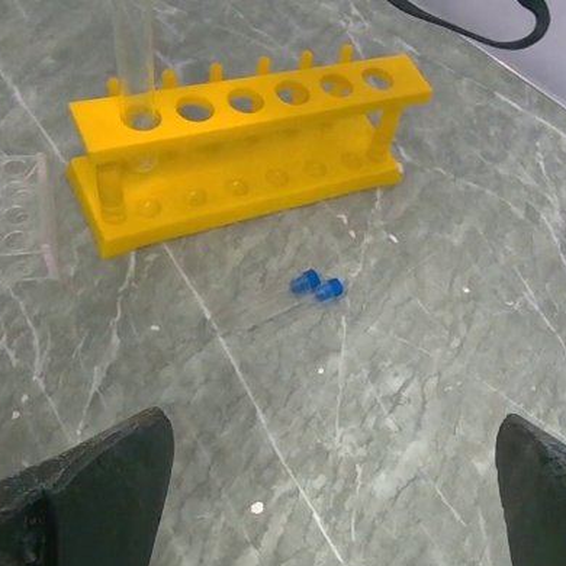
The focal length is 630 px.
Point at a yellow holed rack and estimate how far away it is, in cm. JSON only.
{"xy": [276, 167], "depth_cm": 46.0}
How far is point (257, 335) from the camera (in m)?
0.410
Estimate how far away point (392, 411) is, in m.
0.408
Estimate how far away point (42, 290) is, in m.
0.389
